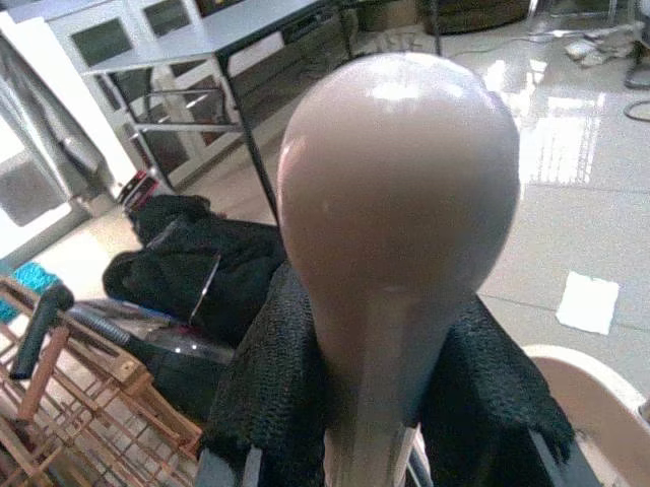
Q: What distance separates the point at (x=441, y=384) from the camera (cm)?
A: 7.5 cm
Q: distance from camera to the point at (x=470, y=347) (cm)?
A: 7.0 cm
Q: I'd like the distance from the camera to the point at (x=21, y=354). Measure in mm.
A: 555 mm
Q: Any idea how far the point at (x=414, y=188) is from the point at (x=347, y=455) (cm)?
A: 5.3 cm
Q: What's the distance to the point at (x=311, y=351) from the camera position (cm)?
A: 6.8 cm
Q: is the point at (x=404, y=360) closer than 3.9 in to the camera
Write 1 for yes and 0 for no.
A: 1
